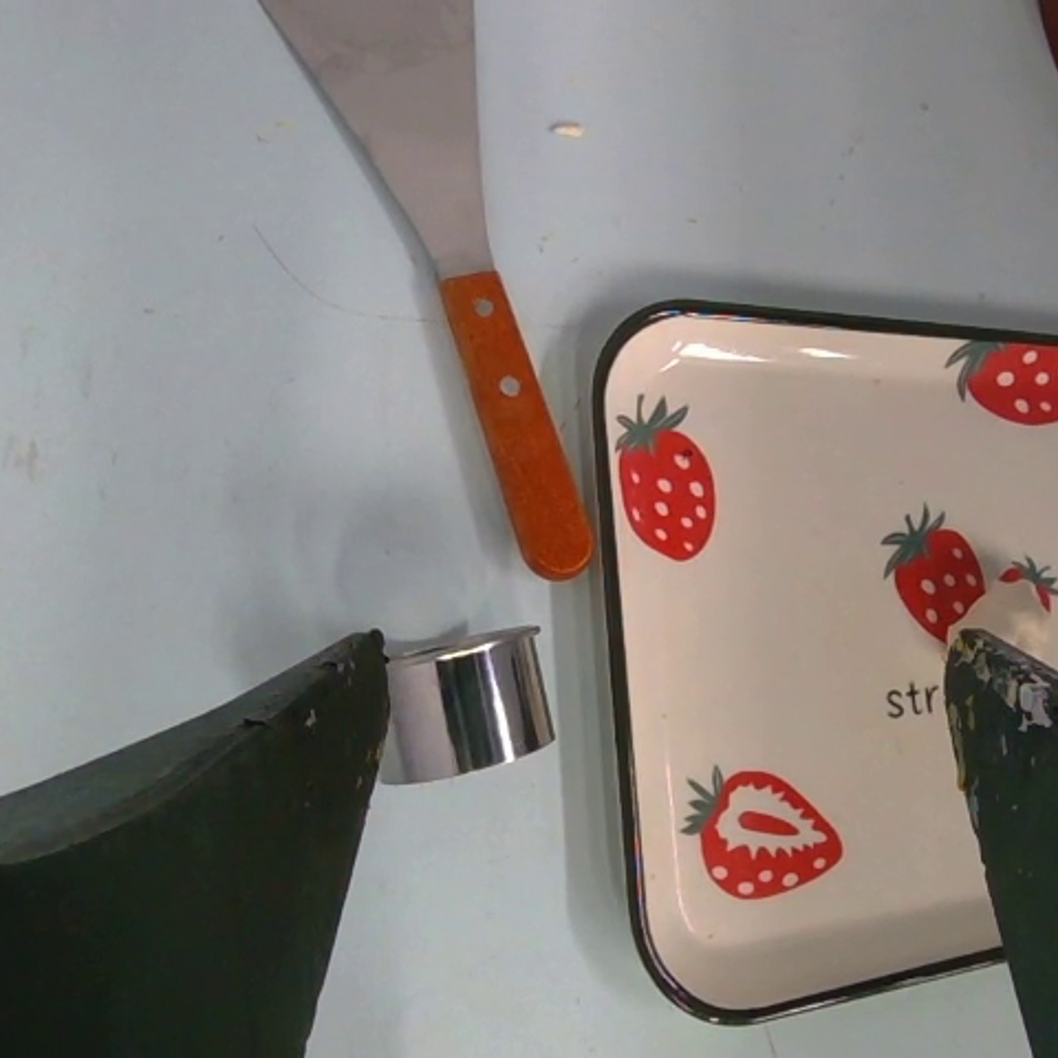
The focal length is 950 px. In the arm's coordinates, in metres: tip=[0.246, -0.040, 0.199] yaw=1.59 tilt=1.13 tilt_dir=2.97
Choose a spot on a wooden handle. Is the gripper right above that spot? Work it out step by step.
Wooden handle: pixel (501, 380)
Going straight down, the gripper lands at: (490, 694)
Error right in the picture ≈ 0.007 m
Error up in the picture ≈ 0.113 m
Picture right, in the arm's axes = (cos(yaw), sin(yaw)) = (cos(1.59), sin(1.59)) = (-0.019, 1.000)
Picture up, in the arm's axes = (-sin(yaw), cos(yaw)) = (-1.000, -0.019)
Move = error right × picture right + error up × picture up = 0.007 × (-0.019, 1.000) + 0.113 × (-1.000, -0.019) = (-0.113, 0.005) m
Goal = tip + move = (0.246, -0.040) + (-0.113, 0.005) = (0.133, -0.035) m
Distance to move = √((-0.113)² + 0.005²) = 0.113 m
Lined up (within 0.02 m)? 0.113 ≥ 0.02, so no
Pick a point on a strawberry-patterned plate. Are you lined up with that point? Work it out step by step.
Strawberry-patterned plate: pixel (865, 472)
Going straight down, the gripper lands at: (490, 694)
Error right in the picture ≈ 0.166 m
Error up in the picture ≈ 0.099 m
Picture right, in the arm's axes = (cos(yaw), sin(yaw)) = (cos(1.59), sin(1.59)) = (-0.019, 1.000)
Picture up, in the arm's axes = (-sin(yaw), cos(yaw)) = (-1.000, -0.019)
Move = error right × picture right + error up × picture up = 0.166 × (-0.019, 1.000) + 0.099 × (-1.000, -0.019) = (-0.102, 0.164) m
Goal = tip + move = (0.246, -0.040) + (-0.102, 0.164) = (0.144, 0.124) m
Distance to move = √((-0.102)² + 0.164²) = 0.193 m
Lined up (within 0.02 m)? 0.193 ≥ 0.02, so no
